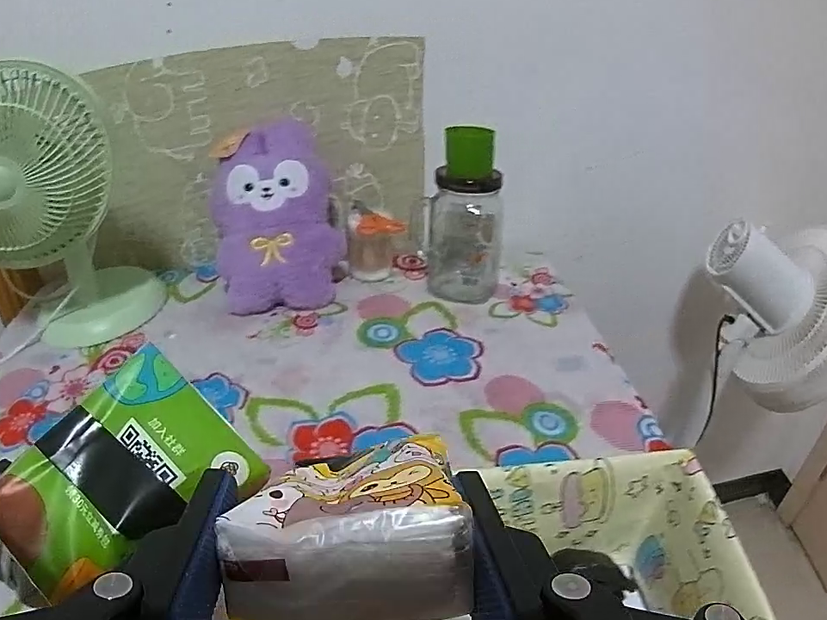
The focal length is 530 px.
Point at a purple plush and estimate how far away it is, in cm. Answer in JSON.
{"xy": [280, 251], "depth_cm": 55.7}
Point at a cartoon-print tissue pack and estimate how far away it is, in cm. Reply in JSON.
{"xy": [367, 539], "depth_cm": 9.2}
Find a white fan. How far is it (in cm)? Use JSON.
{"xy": [786, 301], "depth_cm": 52.9}
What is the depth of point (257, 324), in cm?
56.9
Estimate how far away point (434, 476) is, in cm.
10.4
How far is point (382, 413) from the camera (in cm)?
43.9
